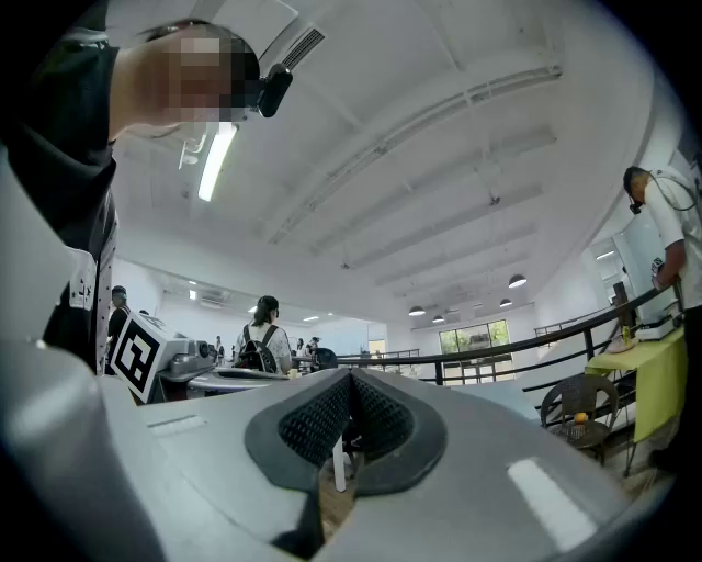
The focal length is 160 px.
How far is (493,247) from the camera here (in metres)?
4.14

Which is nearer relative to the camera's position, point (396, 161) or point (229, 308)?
point (396, 161)

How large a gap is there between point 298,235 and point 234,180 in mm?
1883

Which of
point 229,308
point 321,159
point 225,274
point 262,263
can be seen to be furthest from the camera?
point 229,308

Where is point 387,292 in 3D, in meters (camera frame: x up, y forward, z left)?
(-0.314, 6.840, -1.567)

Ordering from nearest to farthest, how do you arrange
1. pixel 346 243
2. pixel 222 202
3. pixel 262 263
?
pixel 222 202 → pixel 262 263 → pixel 346 243

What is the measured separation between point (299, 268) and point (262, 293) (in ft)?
3.86

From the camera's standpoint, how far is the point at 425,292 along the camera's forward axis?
6781 mm

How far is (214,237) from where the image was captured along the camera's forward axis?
2.90 meters

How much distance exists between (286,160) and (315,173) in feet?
1.56

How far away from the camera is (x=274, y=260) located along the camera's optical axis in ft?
12.51

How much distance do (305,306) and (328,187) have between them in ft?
9.74

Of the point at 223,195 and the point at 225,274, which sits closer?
the point at 223,195

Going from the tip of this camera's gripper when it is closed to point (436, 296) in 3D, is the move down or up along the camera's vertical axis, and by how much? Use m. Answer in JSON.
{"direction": "down", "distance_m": 0.474}

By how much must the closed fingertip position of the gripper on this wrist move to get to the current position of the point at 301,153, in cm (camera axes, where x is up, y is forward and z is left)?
(194.4, 186.7, 69.5)

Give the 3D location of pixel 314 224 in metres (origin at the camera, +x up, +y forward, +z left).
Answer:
(1.351, 3.552, 0.800)

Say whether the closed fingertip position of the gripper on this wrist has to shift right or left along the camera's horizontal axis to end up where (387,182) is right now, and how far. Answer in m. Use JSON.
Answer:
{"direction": "right", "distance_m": 0.675}

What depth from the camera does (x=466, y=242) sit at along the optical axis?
4241mm

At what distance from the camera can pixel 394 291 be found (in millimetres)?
7018

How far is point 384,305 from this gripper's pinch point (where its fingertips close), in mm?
6764

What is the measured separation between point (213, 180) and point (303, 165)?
1.29 metres

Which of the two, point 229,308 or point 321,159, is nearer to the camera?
point 321,159

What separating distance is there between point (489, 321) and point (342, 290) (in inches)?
240.74

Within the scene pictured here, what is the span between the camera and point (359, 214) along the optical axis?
11.048ft

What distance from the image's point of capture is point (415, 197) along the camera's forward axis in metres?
2.78

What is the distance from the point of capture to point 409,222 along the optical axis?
3.71 meters

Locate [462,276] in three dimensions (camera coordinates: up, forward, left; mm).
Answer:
(345, 5702, -4309)
